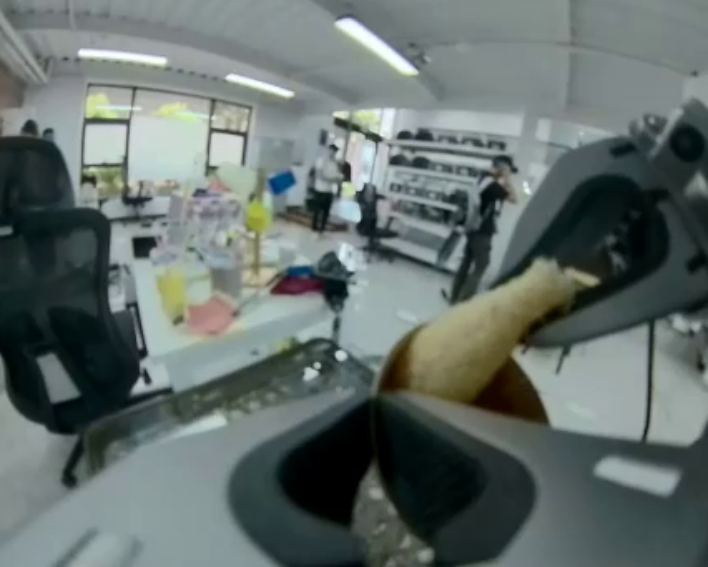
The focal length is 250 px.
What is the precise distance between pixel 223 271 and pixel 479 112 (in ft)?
11.399

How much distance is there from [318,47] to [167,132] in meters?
2.490

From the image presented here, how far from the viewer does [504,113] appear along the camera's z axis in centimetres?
233.7

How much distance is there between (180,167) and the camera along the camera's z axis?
3131 mm

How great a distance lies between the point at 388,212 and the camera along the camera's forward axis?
3347 millimetres

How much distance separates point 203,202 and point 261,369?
1.691 metres

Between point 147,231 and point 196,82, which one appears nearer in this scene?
point 147,231

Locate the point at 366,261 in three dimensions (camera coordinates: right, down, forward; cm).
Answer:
(15.5, -27.0, 308.2)

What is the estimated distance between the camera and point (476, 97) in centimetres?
243.5

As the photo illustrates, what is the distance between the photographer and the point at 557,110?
179.9cm

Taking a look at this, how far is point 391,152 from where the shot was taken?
10.199 feet

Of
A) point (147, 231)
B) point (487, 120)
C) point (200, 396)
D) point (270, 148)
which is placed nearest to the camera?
point (200, 396)

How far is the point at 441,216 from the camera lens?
3005 mm

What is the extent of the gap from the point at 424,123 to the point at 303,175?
227.4 centimetres

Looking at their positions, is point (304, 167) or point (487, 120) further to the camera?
point (304, 167)

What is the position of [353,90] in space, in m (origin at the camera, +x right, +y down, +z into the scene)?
(-0.049, -2.989, 3.220)

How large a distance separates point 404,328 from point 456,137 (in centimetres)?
241.3

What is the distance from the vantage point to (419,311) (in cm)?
219.6

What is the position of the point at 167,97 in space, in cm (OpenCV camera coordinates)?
(-273.9, -259.1, 254.1)

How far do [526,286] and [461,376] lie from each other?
0.144 ft

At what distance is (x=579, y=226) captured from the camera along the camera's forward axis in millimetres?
100

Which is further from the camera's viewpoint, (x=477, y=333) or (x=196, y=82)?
(x=196, y=82)

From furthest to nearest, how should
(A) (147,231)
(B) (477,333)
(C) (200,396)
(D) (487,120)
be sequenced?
(D) (487,120) → (A) (147,231) → (C) (200,396) → (B) (477,333)
